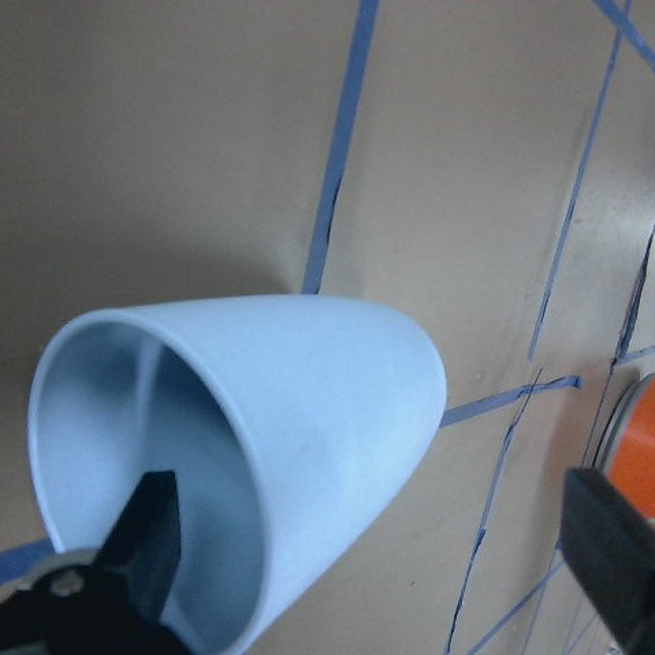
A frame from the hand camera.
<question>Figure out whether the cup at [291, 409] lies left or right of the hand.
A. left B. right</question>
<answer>A. left</answer>
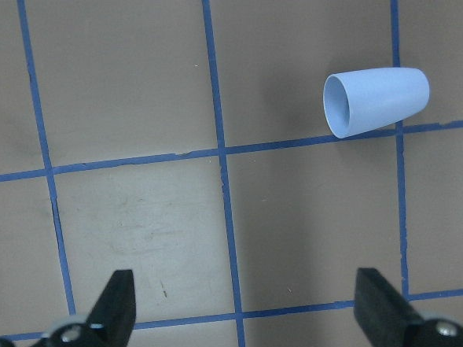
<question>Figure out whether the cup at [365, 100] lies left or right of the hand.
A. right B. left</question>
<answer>A. right</answer>
